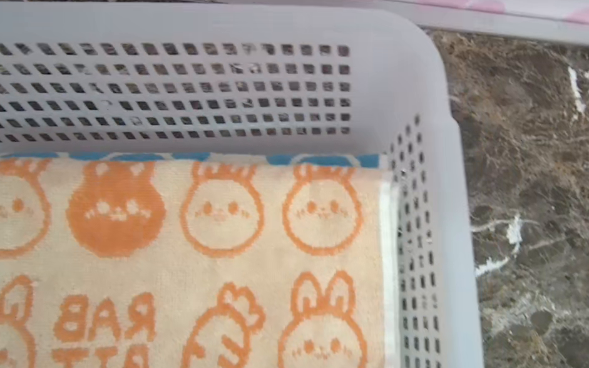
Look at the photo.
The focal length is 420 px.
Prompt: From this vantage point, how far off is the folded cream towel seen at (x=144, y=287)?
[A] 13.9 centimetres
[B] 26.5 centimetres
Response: B

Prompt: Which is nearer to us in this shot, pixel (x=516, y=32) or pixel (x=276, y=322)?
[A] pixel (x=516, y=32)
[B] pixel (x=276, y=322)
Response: B

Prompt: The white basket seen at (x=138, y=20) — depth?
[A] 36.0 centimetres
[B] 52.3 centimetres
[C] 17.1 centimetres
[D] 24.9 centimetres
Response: D

